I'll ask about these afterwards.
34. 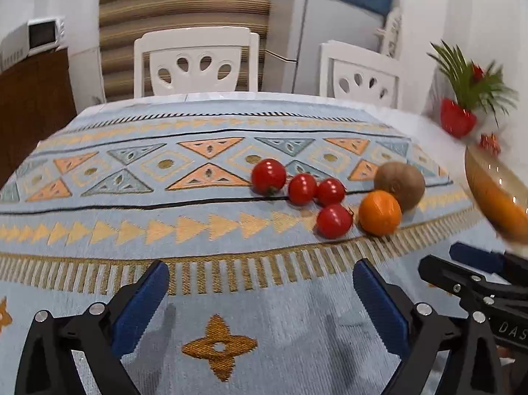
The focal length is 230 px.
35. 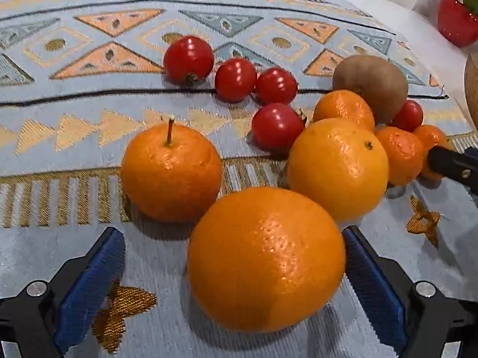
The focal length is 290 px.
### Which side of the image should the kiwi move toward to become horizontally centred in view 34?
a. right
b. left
b

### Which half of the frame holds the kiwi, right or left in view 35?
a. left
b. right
b

